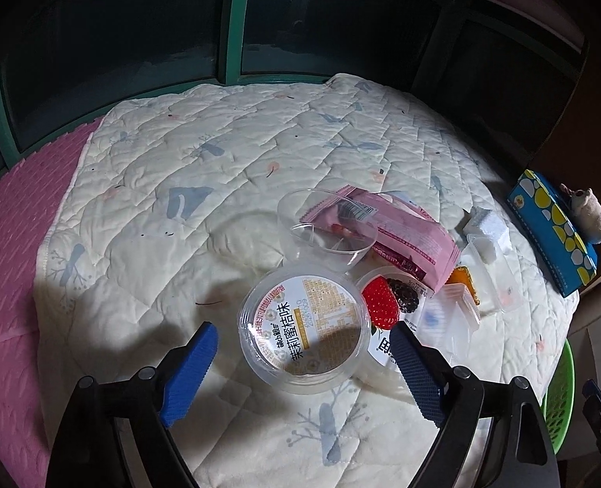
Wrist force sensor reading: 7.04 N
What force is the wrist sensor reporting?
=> 7.04 N
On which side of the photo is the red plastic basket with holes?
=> Right side, but it's green
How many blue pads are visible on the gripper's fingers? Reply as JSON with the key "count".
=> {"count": 2}
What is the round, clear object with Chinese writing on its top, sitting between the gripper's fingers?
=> It is a clear plastic food container with a printed label on top.
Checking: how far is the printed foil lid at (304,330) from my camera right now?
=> 4.8 inches
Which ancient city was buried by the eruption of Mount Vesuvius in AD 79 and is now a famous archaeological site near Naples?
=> The city was Pompeii.
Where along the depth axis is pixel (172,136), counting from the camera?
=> 10.7 inches
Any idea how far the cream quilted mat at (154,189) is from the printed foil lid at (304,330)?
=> 7.9 inches
